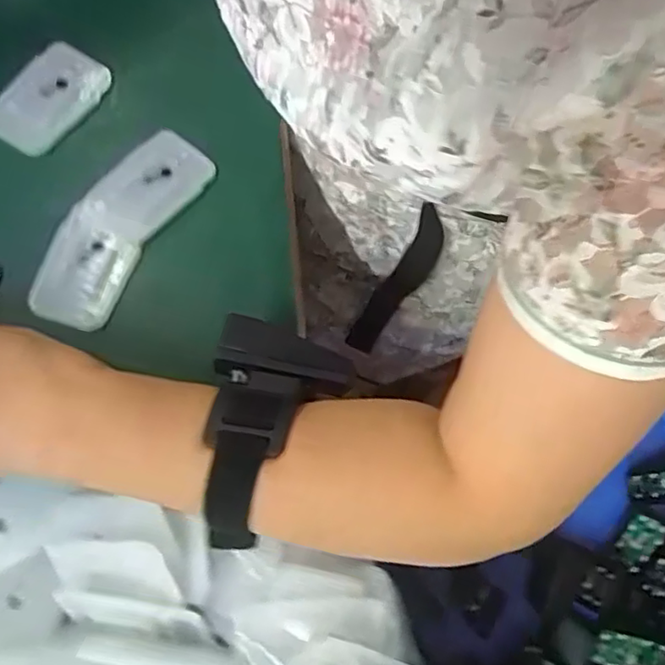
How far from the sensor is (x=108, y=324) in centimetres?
37.5

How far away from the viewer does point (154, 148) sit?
384mm

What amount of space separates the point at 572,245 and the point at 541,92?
5.0 centimetres

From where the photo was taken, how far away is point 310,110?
23.8 centimetres

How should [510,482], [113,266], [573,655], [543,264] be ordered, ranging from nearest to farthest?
[543,264]
[510,482]
[113,266]
[573,655]

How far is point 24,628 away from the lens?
0.34 meters

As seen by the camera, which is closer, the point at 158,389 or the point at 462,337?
the point at 158,389

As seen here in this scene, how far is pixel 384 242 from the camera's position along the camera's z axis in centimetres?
43.6

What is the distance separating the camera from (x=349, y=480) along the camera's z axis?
0.860ft

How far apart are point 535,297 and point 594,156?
0.06 m

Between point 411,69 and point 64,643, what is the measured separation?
31.5 centimetres

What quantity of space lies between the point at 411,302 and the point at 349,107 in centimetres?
27.9

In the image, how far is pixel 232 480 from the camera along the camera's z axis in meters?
0.29

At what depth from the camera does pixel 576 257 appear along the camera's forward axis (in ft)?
0.55

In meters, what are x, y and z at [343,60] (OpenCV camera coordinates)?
(0.006, -0.102, 0.219)

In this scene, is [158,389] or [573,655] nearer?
[158,389]

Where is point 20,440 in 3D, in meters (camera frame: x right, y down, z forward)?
(-0.127, 0.044, 0.292)

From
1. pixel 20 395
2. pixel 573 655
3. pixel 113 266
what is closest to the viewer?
pixel 20 395

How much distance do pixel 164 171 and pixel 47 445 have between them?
0.18 metres

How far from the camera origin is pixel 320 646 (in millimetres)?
296

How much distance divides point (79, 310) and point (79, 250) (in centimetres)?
3.6

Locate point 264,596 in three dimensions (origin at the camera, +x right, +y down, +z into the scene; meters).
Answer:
(-0.028, 0.124, 0.307)

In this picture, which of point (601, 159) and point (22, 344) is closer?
point (601, 159)
